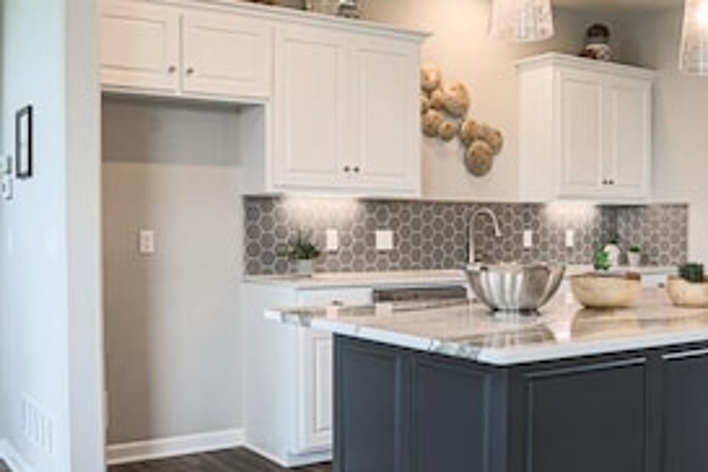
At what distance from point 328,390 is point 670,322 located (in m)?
2.24

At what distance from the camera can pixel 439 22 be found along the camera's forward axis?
570 cm

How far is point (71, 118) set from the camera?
12.2 feet

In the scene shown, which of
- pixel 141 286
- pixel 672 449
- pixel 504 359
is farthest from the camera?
pixel 141 286

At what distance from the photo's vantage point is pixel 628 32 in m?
6.51

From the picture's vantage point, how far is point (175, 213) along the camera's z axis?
4.80 meters

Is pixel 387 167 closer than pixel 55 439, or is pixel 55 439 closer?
pixel 55 439

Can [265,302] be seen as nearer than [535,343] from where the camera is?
No

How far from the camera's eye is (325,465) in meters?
4.59

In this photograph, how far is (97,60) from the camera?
378 centimetres

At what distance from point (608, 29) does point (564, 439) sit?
4.61 meters

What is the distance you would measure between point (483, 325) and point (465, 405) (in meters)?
0.24

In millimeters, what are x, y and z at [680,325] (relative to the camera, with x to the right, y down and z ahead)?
(928, 255, 2596)

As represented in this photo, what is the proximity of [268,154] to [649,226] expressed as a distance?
116 inches

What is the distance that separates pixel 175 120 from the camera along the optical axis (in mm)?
4800

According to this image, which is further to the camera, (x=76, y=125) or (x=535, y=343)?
(x=76, y=125)

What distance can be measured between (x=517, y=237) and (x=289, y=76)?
80.7 inches

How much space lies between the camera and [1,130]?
15.9 ft

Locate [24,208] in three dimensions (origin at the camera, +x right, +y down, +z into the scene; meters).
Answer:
(-1.49, -0.12, 4.31)

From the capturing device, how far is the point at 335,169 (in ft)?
16.1

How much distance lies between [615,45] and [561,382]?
184 inches

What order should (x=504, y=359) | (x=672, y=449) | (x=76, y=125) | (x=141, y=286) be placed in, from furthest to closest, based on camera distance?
(x=141, y=286), (x=76, y=125), (x=672, y=449), (x=504, y=359)

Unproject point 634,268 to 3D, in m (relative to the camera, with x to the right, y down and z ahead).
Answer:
(1.87, 0.22, 6.14)
